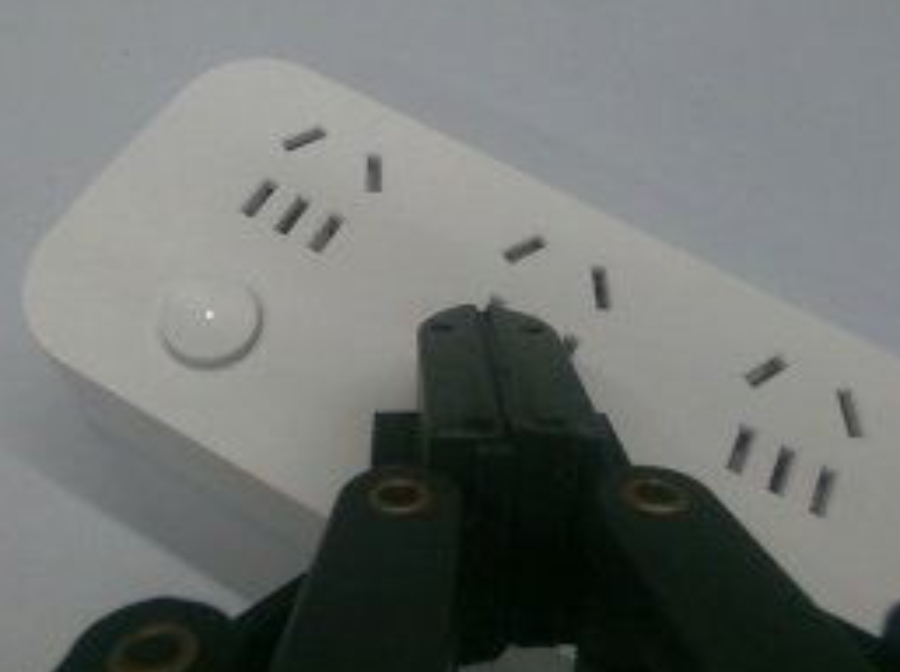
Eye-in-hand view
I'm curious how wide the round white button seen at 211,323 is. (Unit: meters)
0.014

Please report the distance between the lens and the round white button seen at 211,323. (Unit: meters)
0.113

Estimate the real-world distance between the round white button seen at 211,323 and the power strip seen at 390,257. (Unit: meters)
0.030

